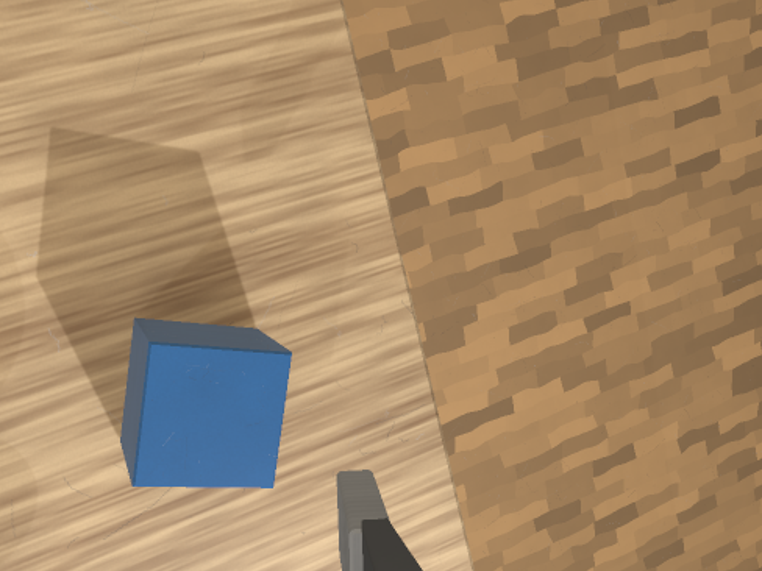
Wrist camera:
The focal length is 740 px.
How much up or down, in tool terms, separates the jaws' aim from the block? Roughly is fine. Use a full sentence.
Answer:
In the eye-in-hand camera, the up/down gap between the gripper's aim and the block is 3 mm up.
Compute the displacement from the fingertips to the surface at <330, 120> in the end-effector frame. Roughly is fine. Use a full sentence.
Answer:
The fingertips will meet the surface at <330, 120> after a gripper-frame move of 39 mm right, 89 mm up and 127 mm forward.
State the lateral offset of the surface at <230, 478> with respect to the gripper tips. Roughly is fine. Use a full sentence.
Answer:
The side offset from the fingertips to the surface at <230, 478> works out to 7 mm right.
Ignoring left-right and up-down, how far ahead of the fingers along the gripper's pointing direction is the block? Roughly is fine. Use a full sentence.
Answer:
Counting only the direction the gripper points, the block is ahead of the jaw tips by 75 mm.
